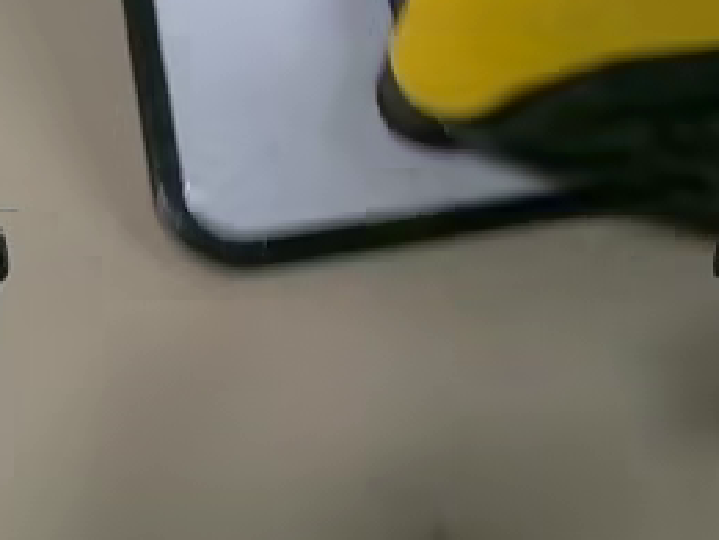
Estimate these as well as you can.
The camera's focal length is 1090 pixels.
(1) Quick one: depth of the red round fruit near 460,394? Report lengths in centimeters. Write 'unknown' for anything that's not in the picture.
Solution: unknown
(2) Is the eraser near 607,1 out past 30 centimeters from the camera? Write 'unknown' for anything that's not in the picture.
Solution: no
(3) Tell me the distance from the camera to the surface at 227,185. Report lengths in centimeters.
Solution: about 16.2 centimeters
